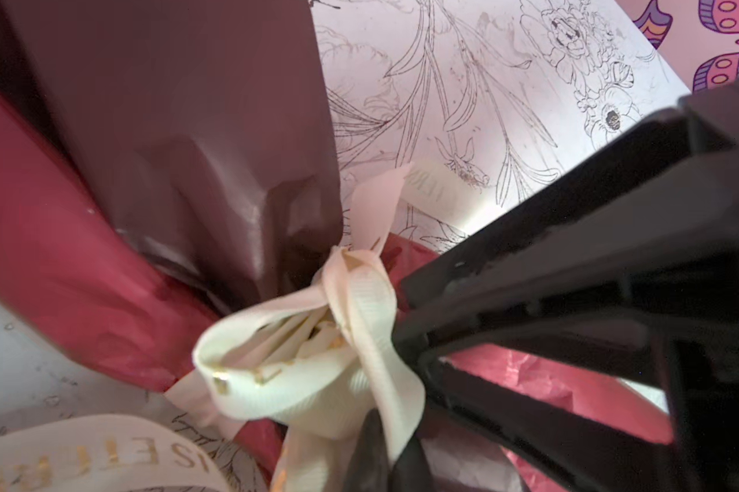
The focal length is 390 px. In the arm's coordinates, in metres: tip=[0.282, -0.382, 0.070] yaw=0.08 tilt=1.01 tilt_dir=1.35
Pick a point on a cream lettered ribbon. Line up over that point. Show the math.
Cream lettered ribbon: at (34, 471)
Going straight down, the gripper lands at: (385, 437)
Offset right in the picture ≈ -0.077 m
Offset up in the picture ≈ -0.007 m
Picture right, in the arm's axes = (cos(yaw), sin(yaw)) = (cos(0.08), sin(0.08)) = (0.997, 0.080)
Picture up, in the arm's axes = (-sin(yaw), cos(yaw)) = (-0.080, 0.997)
Move = offset right × picture right + offset up × picture up = -0.077 × (0.997, 0.080) + (-0.007) × (-0.080, 0.997) = (-0.076, -0.013) m
Target = tip + move = (0.282, -0.382) + (-0.076, -0.013) = (0.206, -0.395) m
Distance to move = √((-0.076)² + (-0.013)²) = 0.077 m
Lined up already (within 0.02 m)? 0.077 ≥ 0.02, so no
